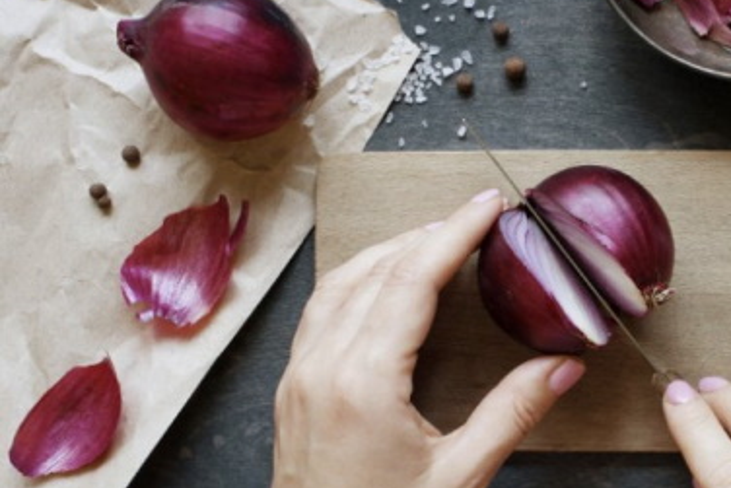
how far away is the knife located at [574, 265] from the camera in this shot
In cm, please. Estimated at 69.4 cm.
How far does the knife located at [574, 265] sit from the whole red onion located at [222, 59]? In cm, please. Roughly 16.3 cm.
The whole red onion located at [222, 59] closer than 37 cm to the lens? no
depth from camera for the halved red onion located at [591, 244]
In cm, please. The halved red onion located at [591, 244] sits about 69.0 cm away.
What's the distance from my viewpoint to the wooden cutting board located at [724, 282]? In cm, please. It's about 74.2 cm away.
